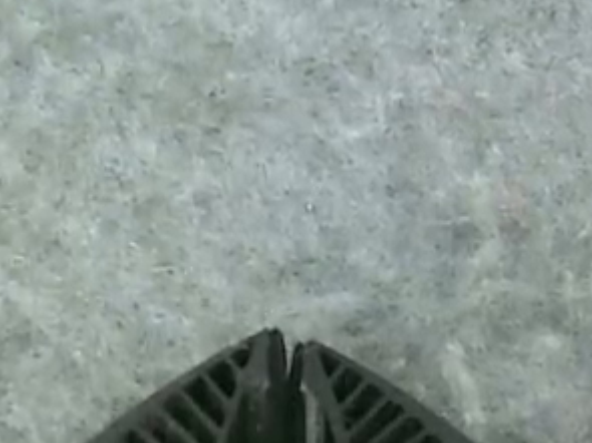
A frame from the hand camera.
**Question:** depth from camera for the point at (394, 295)
Round it.
**Answer:** 18 cm

**Question:** depth from camera for the point at (532, 331)
Round it.
**Answer:** 19 cm

**Question:** depth from camera for the point at (522, 9)
Round it.
**Answer:** 21 cm

**Question:** depth from camera for the point at (300, 133)
Round it.
**Answer:** 19 cm

**Question:** depth from camera for the point at (296, 61)
Round it.
**Answer:** 20 cm

